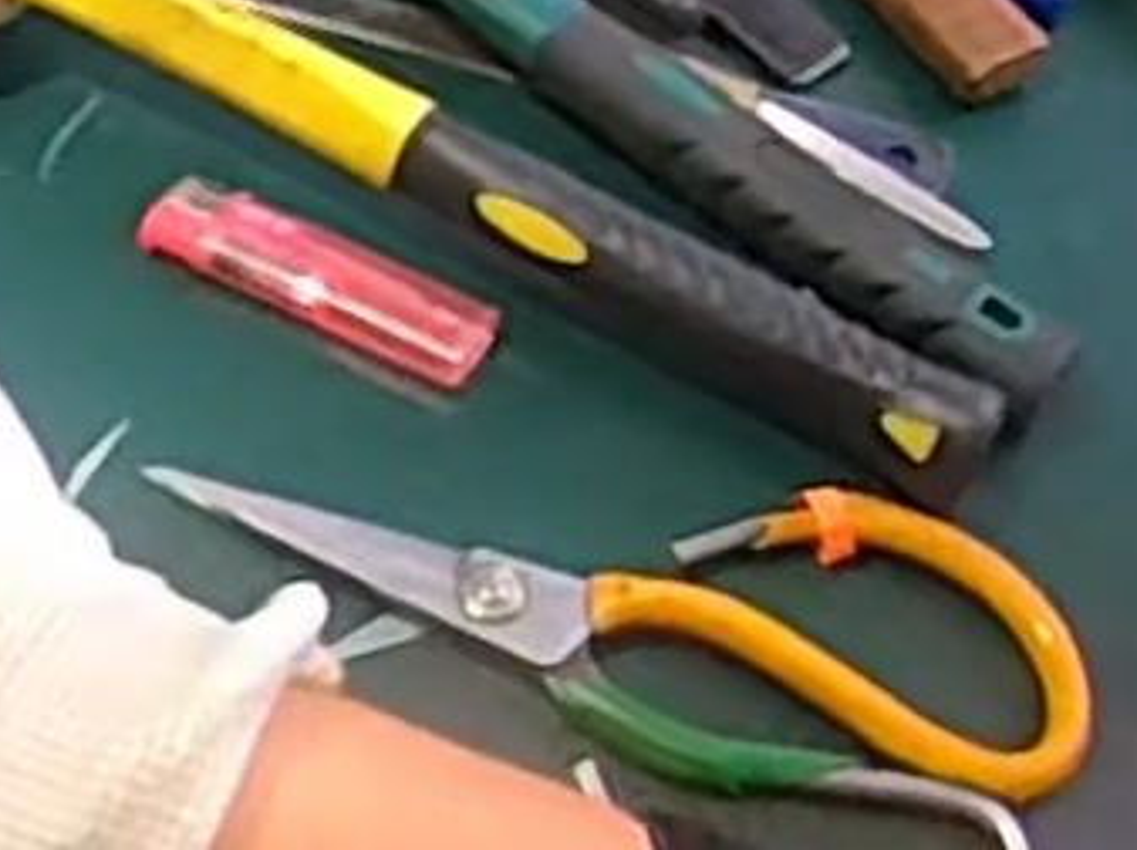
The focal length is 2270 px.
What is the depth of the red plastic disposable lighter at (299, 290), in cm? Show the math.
Endpoints: (155, 198), (486, 360)
True size ≈ 7.9 cm
Size in the image = √((486 − 155)² + (360 − 198)²) = 369 px
Distance = focal length × true size ÷ size in the image = 2270 × 7.9 ÷ 369 = 48.6 cm
